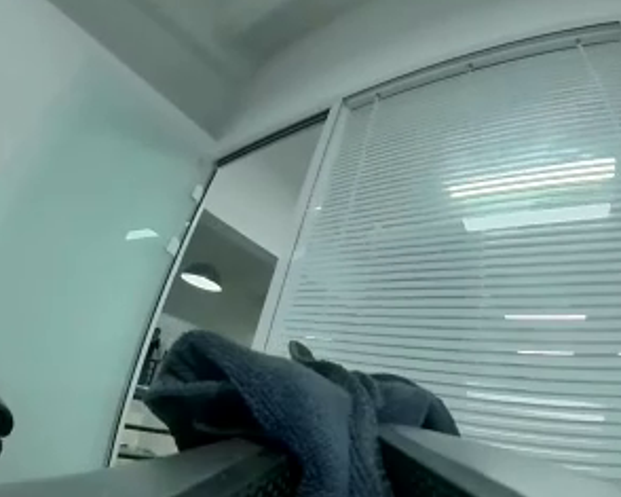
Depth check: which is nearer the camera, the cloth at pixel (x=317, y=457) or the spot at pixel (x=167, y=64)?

the cloth at pixel (x=317, y=457)

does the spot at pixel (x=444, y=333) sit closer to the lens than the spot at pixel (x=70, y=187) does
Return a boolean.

true

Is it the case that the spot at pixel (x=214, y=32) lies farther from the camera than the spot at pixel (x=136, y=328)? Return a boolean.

true

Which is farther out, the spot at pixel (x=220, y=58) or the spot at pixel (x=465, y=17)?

the spot at pixel (x=220, y=58)

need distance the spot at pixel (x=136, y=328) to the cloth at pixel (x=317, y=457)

168 centimeters

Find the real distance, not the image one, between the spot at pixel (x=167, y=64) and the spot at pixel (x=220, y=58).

44 centimeters

